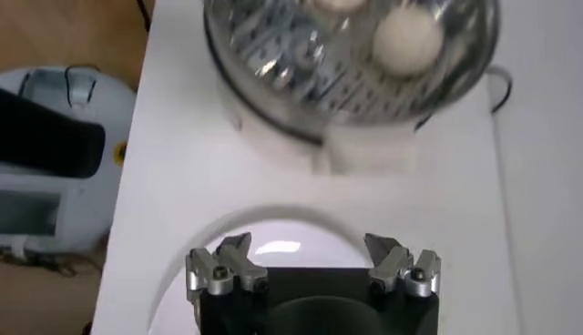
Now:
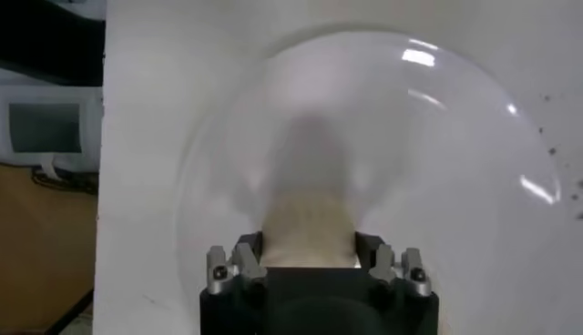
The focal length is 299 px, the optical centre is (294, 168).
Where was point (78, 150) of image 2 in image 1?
[50, 233]
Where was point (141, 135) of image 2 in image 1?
[131, 273]
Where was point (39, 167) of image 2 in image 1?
[8, 248]
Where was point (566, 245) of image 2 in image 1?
out of view
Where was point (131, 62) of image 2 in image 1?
[130, 222]
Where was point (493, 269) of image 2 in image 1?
out of view
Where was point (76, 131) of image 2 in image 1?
[54, 217]
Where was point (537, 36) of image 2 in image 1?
[392, 214]
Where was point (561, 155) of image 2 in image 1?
hidden
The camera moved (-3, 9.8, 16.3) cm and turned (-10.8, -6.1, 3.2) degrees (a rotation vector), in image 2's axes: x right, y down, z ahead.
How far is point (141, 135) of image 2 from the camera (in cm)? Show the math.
Match in image 1: (131, 273)
Lens distortion: small
Corrected for the turn = (131, 273) rotated by (10.8, 6.1, -3.2) degrees = (181, 217)
Shift in y = 217 − 135 = 82 px
Pixels from centre = 217 − 168 = 49 px
Depth = (focal length × move down − pixels from centre × move ahead) ÷ shift = (299 × 9.8 − 49 × 16.3) ÷ 82 = (2930.2 − 798.7) ÷ 82 = 2131.5 ÷ 82 = 26.0 cm
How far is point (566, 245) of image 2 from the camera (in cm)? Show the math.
Match in image 1: out of view, so can't triangulate
Depth by eye ≈ 26.8 cm
